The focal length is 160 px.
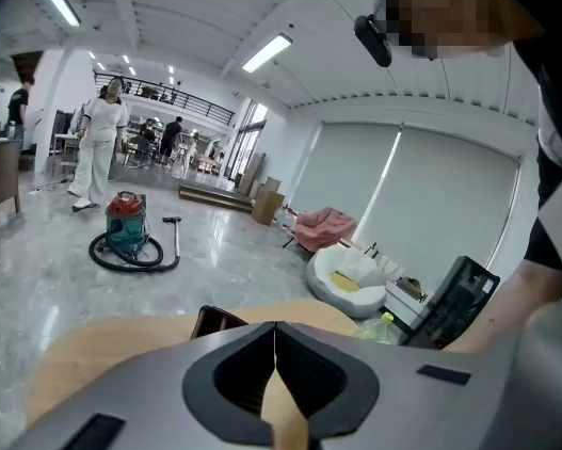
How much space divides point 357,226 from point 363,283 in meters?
1.030

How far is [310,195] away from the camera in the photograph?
3.225 metres

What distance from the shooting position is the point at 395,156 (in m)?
2.117

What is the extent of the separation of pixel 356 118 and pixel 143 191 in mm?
4065

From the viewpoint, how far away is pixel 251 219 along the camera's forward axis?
334.2 centimetres

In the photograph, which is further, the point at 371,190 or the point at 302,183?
the point at 302,183

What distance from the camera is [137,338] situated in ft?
0.742

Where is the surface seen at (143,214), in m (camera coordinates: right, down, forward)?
(-1.054, -0.105, 1.014)

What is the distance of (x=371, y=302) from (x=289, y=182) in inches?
111.09

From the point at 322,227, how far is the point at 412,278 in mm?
1419

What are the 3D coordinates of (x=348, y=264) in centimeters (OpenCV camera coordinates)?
(79.7, 46.0, 179.7)

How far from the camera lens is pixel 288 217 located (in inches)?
119.94

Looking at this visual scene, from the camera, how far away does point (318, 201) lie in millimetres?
3075

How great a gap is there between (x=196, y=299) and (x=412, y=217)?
257.2 centimetres

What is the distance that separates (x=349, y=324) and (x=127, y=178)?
13.411 feet

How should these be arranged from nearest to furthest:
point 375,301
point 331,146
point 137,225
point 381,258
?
point 137,225
point 375,301
point 381,258
point 331,146

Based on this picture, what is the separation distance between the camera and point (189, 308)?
0.823 metres

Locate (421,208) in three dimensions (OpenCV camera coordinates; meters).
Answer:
(1.849, -0.261, 1.777)

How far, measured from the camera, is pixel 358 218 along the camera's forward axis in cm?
243.4

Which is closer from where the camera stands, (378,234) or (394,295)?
(394,295)

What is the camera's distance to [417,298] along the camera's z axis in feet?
4.803

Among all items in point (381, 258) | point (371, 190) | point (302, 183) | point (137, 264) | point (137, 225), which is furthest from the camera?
point (302, 183)

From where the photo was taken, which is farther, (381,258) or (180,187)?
(180,187)
